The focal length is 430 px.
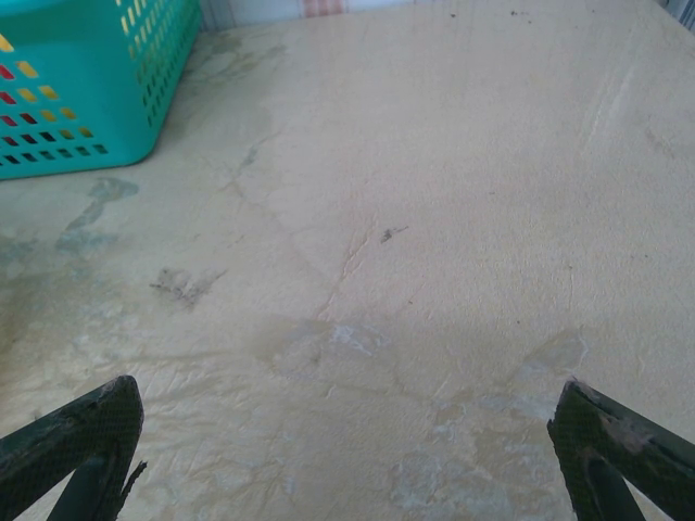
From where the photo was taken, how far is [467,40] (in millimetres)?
310

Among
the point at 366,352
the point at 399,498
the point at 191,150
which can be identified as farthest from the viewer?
the point at 191,150

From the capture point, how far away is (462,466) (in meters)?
0.140

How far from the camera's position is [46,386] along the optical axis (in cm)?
17.4

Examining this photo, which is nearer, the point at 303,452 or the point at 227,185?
the point at 303,452

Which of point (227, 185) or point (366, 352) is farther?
point (227, 185)

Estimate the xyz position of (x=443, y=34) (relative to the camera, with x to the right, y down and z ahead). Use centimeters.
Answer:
(7.4, -16.8, 32.0)

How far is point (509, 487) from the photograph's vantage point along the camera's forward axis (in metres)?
0.135

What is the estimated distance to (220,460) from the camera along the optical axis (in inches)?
5.87

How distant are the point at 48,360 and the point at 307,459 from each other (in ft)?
0.401

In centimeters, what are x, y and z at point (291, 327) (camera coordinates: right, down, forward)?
(-2.2, 2.9, 17.9)

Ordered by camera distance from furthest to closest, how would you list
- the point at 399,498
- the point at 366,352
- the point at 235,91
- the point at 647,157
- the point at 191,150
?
the point at 235,91
the point at 191,150
the point at 647,157
the point at 366,352
the point at 399,498

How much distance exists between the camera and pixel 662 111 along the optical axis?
240mm

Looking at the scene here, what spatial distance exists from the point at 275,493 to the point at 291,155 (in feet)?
0.576

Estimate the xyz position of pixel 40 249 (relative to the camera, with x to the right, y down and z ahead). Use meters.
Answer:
(-0.161, -0.005, 0.224)

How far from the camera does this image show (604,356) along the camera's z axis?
157 millimetres

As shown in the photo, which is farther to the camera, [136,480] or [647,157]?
[647,157]

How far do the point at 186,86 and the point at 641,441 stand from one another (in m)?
0.335

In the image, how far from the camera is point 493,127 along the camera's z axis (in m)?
0.246

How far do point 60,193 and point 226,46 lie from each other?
0.180 metres

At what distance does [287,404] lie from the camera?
0.159 meters

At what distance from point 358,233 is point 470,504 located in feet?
0.394

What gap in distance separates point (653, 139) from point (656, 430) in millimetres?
216
